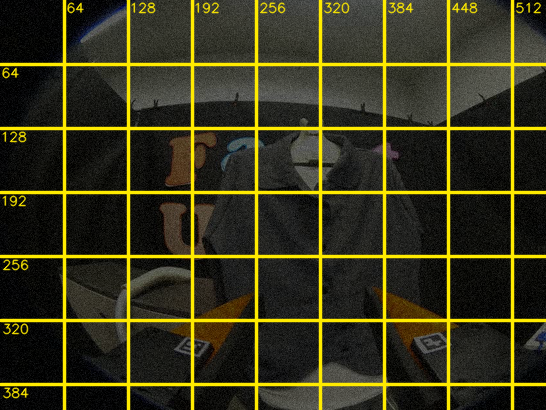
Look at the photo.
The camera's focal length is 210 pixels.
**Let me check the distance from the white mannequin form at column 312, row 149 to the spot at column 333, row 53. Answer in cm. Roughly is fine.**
About 214 cm.

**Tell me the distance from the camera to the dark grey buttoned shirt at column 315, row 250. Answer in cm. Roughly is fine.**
About 39 cm.

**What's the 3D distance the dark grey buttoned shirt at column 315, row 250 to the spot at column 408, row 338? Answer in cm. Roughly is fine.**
About 32 cm.

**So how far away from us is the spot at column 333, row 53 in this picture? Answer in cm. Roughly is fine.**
About 166 cm.

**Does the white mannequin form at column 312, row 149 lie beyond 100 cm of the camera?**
No.

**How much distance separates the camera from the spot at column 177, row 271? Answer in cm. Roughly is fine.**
About 58 cm.

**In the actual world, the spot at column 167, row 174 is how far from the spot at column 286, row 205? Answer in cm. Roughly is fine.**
About 100 cm.

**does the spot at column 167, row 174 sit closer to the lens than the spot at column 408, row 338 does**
No.

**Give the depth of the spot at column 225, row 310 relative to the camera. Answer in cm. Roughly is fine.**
About 12 cm.

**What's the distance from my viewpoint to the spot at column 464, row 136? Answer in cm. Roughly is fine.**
About 88 cm.

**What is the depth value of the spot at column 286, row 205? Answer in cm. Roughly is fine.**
About 42 cm.

